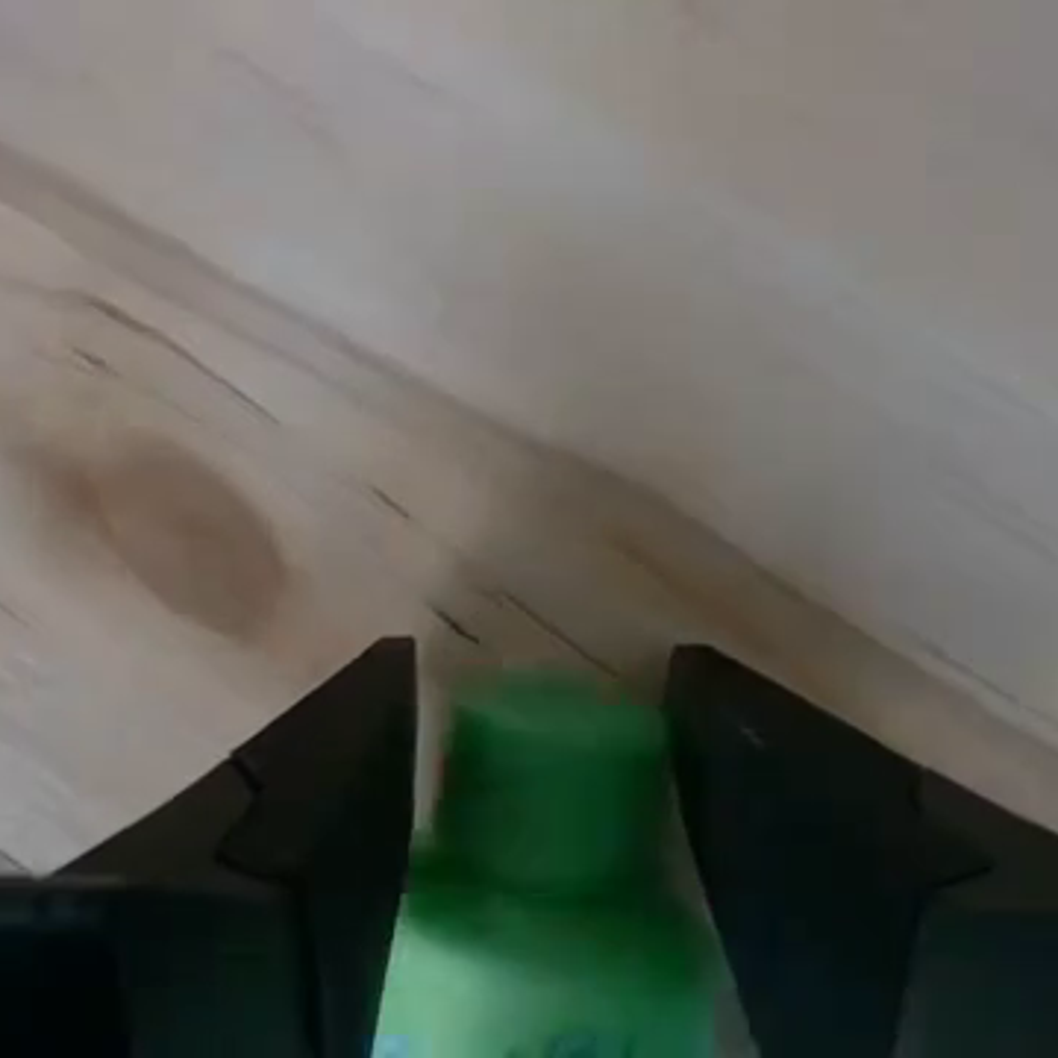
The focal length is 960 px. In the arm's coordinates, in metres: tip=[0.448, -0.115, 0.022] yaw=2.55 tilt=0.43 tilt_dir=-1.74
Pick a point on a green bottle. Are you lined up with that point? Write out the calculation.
Green bottle: at (551, 950)
Spot straight below the gripper: (549, 703)
Gap right in the picture ≈ 0.001 m
Gap up in the picture ≈ -0.021 m
Picture right, in the arm's axes = (cos(yaw), sin(yaw)) = (cos(2.55), sin(2.55)) = (-0.830, 0.558)
Picture up, in the arm's axes = (-sin(yaw), cos(yaw)) = (-0.558, -0.830)
Move = gap right · picture right + gap up · picture up = 0.001 · (-0.830, 0.558) + (-0.021) · (-0.558, -0.830) = (0.011, 0.018) m
Target = tip + move = (0.448, -0.115) + (0.011, 0.018) = (0.459, -0.097) m
Distance to move = √(0.011² + 0.018²) = 0.021 m
Lined up (within 0.02 m)? 0.021 ≥ 0.02, so no
